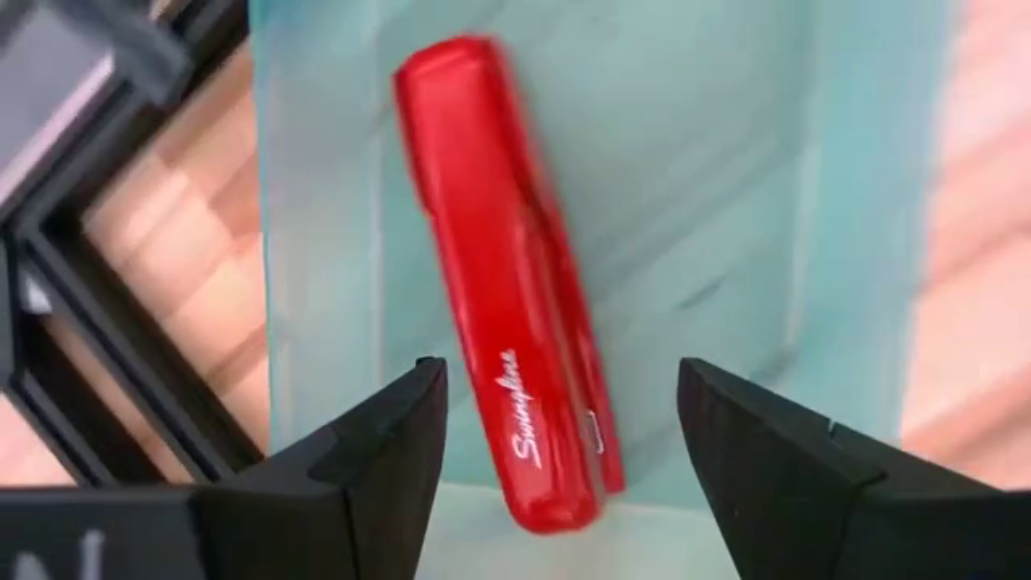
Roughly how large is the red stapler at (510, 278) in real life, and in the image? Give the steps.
Real size ≈ 15.9 cm
Opposite edges: (444, 43), (580, 527)
Size in the image = √((580 − 444)² + (527 − 43)²) = 503 px
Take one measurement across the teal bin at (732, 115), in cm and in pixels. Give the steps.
Real size ≈ 26.5 cm
Opposite edges: (269, 290), (914, 290)
Size in the image = 914 − 269 = 645 px
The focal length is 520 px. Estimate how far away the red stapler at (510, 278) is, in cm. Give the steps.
Depth = focal length × real size ÷ size in the image = 520 × 15.9 ÷ 503 = 16.4 cm
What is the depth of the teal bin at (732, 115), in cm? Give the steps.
Depth = focal length × real size ÷ size in the image = 520 × 26.5 ÷ 645 = 21.4 cm
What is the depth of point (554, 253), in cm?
17.8
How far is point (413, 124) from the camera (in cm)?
16.9
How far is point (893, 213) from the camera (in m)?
0.190
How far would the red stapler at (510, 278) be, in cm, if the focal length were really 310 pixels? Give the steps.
Depth = focal length × real size ÷ size in the image = 310 × 15.9 ÷ 503 = 9.8 cm
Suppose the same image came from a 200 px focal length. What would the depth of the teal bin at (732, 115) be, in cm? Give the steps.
Depth = focal length × real size ÷ size in the image = 200 × 26.5 ÷ 645 = 8.2 cm
